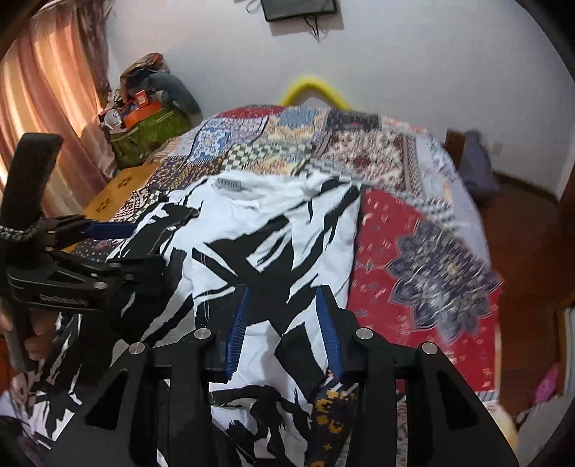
Comparing how far the point at (178, 103) and the point at (425, 75) are from the camera, the farther is the point at (178, 103).
In camera coordinates, the point at (359, 84) has a depth of 38 in.
The distance from the point at (345, 209) to the point at (174, 282) is 7 in.
The direct distance between the point at (178, 103) and the point at (316, 180) works out to 62 in.
Between the point at (316, 180) and the point at (345, 209), the nearer to the camera turns out to be the point at (345, 209).
Relative to the camera, the point at (299, 49) sits at a depth of 36 in.
distance from the point at (299, 49) to the point at (359, 84) is roughly 15 in
In camera coordinates, the point at (174, 282) has a depth of 8 in.
